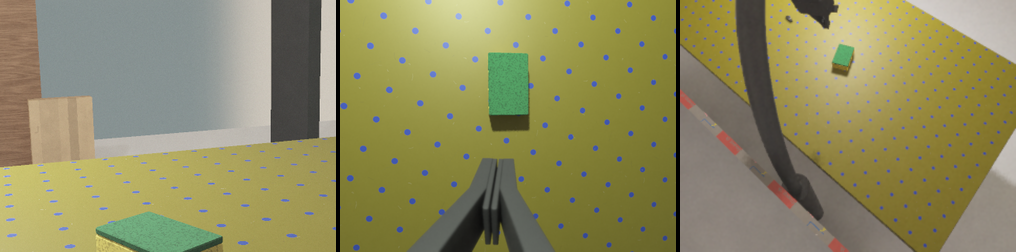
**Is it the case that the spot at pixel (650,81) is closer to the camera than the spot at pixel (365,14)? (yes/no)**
no

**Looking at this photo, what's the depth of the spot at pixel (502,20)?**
34.7 cm

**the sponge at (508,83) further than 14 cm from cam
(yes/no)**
yes

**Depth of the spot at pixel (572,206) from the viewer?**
37.8 cm

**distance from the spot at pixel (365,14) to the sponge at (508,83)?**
25.5 cm

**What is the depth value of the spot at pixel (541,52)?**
35.7 cm

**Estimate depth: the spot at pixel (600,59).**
37.0 cm

